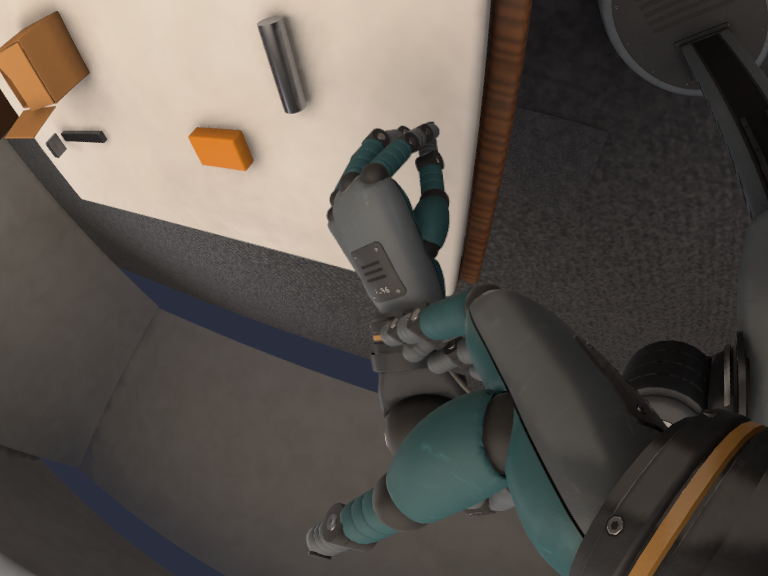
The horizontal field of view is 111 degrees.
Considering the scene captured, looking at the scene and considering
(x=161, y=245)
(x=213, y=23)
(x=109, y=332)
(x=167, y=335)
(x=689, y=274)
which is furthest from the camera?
(x=167, y=335)

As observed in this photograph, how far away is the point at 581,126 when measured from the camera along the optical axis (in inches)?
44.21

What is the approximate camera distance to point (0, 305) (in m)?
3.17

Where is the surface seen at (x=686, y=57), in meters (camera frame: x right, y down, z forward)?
(0.654, -0.498, 0.574)

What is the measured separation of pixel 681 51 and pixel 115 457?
729.4cm

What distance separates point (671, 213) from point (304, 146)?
56.76 inches

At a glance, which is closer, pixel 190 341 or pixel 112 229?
pixel 112 229

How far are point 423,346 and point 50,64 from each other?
655 mm

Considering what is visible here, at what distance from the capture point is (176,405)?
209.23 inches

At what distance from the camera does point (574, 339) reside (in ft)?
0.34

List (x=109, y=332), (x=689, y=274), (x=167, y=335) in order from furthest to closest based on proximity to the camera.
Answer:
(x=167, y=335) > (x=109, y=332) > (x=689, y=274)

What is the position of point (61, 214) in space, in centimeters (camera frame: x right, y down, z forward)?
(-413.8, -94.3, 383.6)

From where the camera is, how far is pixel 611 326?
2.02 m

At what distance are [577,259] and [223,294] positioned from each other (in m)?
3.52

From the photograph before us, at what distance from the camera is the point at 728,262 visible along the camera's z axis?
1.27 m

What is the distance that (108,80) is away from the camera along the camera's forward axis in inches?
18.04

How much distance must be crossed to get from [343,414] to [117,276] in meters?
3.98

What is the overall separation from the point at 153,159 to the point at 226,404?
5405mm

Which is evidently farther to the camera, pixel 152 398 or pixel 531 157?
pixel 152 398

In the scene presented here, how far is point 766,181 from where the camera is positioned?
34.6cm

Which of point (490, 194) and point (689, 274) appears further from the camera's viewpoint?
point (689, 274)

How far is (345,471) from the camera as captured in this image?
474.9 cm

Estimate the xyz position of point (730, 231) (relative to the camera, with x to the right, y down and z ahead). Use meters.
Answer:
(1.391, -0.227, 1.148)
